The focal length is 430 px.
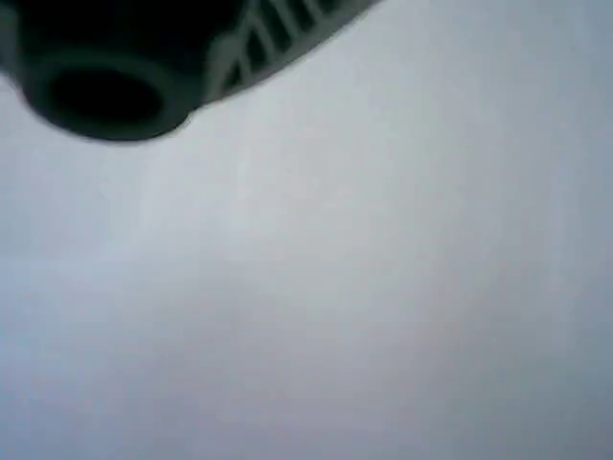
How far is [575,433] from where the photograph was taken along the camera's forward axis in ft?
0.701

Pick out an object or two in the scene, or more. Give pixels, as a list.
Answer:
- black sleeve (106, 96)
